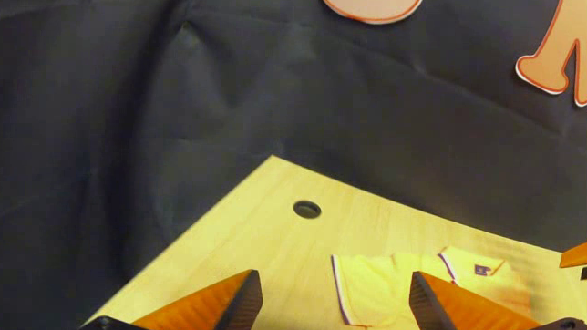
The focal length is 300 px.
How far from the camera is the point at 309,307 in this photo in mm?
346

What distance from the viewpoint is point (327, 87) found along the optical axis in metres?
0.592

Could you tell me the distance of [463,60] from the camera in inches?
17.10

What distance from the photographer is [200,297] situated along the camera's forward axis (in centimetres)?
12.0

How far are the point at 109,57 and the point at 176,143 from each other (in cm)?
28.2

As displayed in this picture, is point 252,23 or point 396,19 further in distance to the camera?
point 252,23

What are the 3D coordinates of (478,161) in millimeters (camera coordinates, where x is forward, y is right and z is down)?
(514, 379, -4)

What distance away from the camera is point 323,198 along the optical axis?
57.3 centimetres

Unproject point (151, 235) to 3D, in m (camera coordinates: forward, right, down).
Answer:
(0.762, -0.420, 0.233)

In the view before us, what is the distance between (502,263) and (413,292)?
18.80 inches

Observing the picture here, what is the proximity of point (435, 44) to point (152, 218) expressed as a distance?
0.829 metres

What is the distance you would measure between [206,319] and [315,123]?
570 millimetres

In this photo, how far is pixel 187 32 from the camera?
1.867ft

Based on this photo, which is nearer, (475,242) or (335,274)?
(335,274)

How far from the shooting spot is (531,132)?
41.7 cm

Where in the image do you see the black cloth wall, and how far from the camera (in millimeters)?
(302, 90), 612 millimeters

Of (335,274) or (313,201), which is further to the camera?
(313,201)

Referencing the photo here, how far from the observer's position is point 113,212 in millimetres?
642
